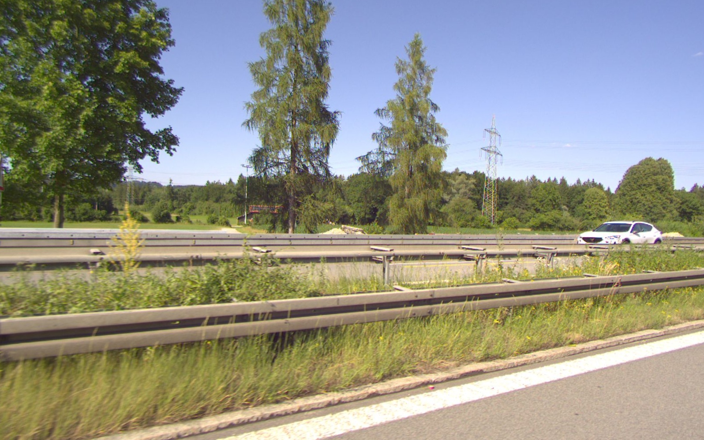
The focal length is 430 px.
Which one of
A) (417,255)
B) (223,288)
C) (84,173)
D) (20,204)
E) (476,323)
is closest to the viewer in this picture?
(223,288)

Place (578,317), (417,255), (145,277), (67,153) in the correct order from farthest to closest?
(67,153), (417,255), (578,317), (145,277)

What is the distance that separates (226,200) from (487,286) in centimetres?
1904

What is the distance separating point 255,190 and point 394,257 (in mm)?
16771

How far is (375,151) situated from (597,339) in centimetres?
2337

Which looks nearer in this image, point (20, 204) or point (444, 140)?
point (20, 204)

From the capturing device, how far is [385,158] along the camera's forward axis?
90.1 ft

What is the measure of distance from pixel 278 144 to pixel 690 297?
53.2ft

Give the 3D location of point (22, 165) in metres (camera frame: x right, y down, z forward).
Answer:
(-13.30, -2.09, 16.94)

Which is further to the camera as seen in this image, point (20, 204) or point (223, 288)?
point (20, 204)

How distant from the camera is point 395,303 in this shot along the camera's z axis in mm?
4890

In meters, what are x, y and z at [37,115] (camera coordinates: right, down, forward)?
(-10.83, -3.46, 14.51)

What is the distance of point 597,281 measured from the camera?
6932 mm

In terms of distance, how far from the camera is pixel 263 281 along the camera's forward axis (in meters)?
4.56

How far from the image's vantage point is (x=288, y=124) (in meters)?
20.9

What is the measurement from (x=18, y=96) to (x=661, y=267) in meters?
20.3

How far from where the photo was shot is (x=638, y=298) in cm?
787

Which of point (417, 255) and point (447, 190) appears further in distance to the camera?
point (447, 190)

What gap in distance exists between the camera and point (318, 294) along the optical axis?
479 centimetres

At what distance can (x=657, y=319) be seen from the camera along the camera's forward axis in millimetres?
6811

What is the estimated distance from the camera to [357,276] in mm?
6653

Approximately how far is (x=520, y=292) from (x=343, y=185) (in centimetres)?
1750

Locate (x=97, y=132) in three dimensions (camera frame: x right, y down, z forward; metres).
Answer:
(-9.27, -3.07, 15.43)
